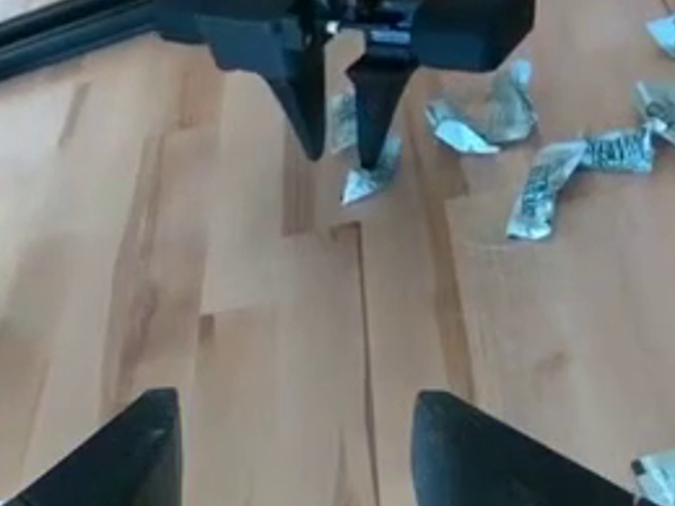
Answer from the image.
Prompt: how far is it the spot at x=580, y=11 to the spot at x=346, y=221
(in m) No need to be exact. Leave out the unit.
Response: 0.20

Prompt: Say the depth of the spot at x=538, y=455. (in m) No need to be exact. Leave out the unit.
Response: 0.09

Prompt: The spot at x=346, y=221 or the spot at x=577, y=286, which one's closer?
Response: spot at x=577, y=286

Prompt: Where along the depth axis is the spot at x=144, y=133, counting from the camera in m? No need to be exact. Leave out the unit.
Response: 0.57

